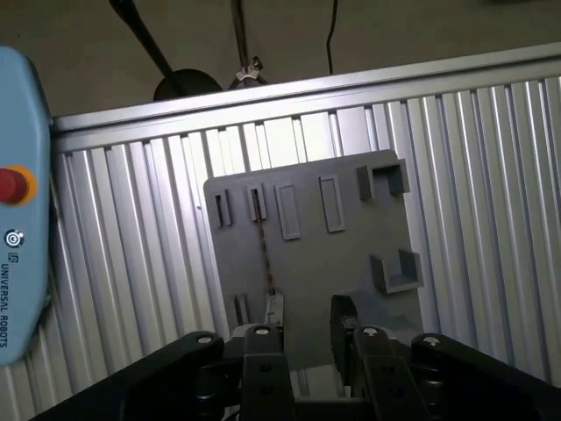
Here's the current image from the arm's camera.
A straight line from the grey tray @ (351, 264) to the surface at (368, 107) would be 17.0 centimeters long.
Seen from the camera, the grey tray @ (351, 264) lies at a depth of 36.7 centimeters.
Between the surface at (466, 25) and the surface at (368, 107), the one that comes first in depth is the surface at (368, 107).
